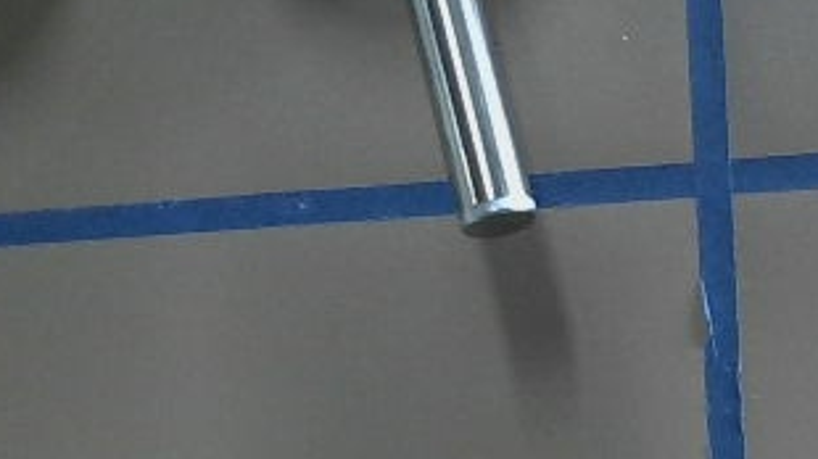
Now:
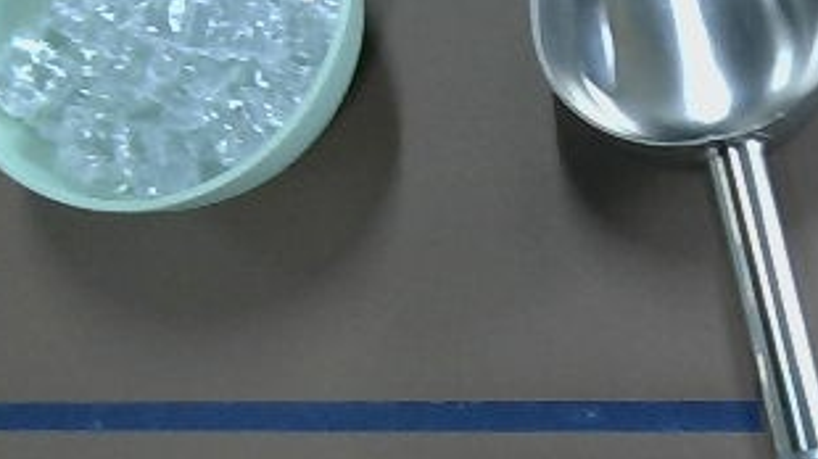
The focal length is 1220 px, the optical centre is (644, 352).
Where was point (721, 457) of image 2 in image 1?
[446, 243]
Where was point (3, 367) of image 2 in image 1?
out of view
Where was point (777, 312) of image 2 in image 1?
[462, 51]
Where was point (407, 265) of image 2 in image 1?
[92, 54]
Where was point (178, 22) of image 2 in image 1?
out of view
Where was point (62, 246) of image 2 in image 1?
out of view
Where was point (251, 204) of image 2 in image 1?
out of view
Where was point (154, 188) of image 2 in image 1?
out of view
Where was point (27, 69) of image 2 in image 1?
out of view
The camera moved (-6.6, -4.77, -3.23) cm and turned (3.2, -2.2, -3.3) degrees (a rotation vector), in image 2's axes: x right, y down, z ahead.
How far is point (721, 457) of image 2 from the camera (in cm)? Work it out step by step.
Match in image 1: (446, 243)
Lens distortion: small
With the camera's turn undone = (446, 243) rotated by (-3.2, 2.2, 3.3) degrees = (499, 302)
Parallax in x = 499 - 721 = -222 px
Pixels from centre = 499 - 644 = -145 px
Depth = (focal length · move right - pixels from centre · move ahead) / parallax = (1220 · (-6.6) - (-145) · (-3.23)) / (-222) = (-8052 - 468.35) / (-222) = -8520.35 / (-222) = 38.4 cm
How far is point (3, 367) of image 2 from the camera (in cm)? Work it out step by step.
Match in image 1: out of view, so can't triangulate
Estimated depth ≈ 42.1 cm
